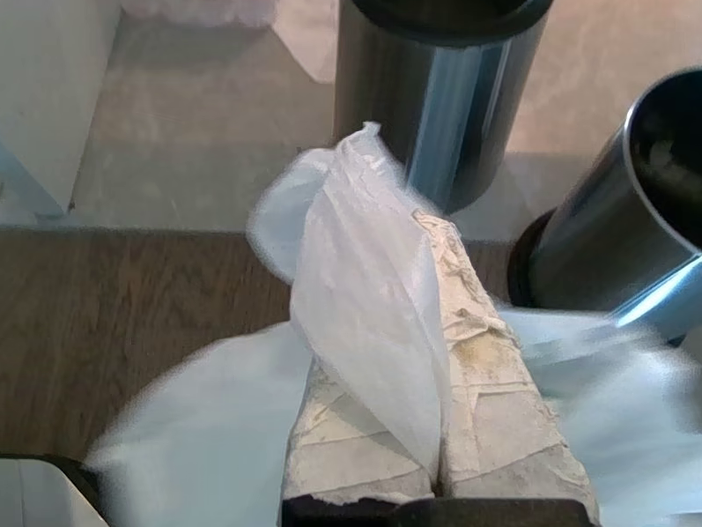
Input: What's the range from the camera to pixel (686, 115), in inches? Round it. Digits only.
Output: 21
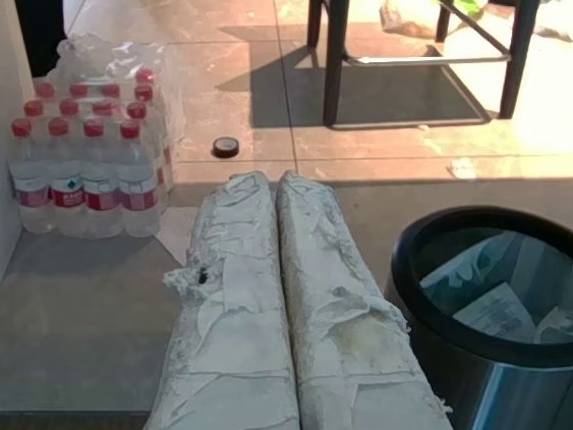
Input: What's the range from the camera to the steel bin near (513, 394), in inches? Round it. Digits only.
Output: 23
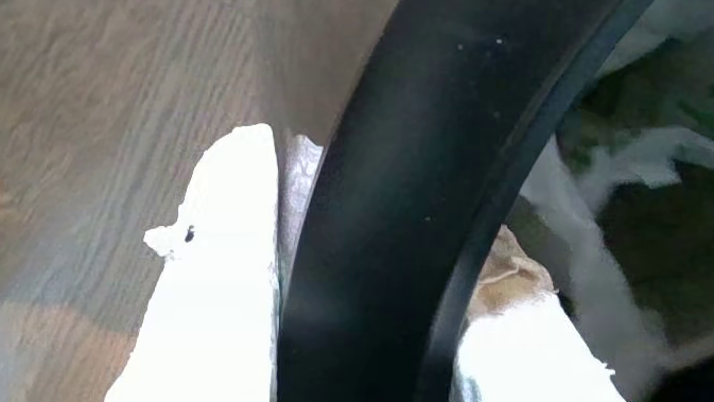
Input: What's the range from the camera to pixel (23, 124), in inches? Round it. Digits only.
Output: 22
